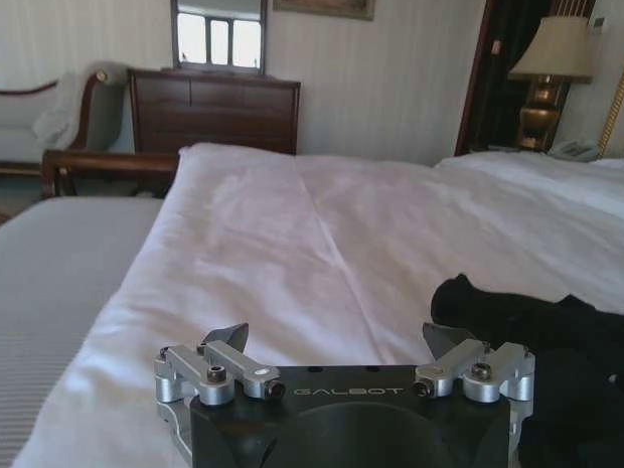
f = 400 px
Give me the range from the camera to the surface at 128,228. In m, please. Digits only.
1.115
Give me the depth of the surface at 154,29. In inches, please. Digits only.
116.5
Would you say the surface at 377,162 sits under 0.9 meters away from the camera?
No.
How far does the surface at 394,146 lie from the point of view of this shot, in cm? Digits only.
357.8
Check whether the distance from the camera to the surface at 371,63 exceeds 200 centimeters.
Yes.
